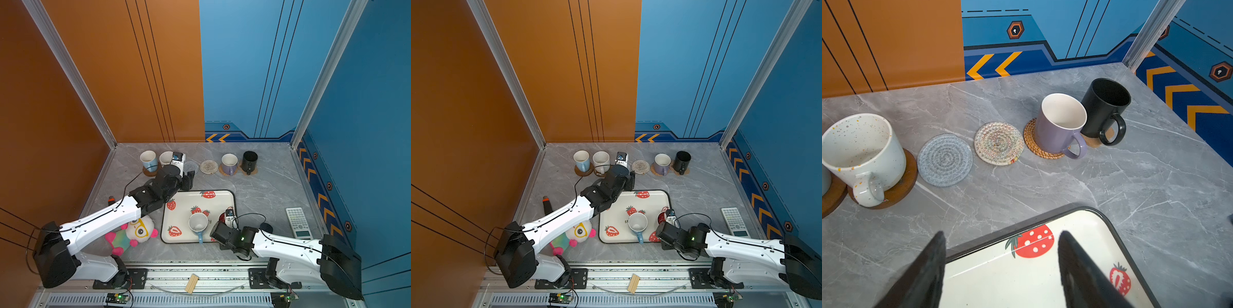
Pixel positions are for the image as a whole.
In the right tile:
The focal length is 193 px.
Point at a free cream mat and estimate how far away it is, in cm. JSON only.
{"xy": [999, 142], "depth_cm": 41.0}
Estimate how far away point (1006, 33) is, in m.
0.49
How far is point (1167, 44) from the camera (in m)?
0.59
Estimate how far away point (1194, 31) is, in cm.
52.8
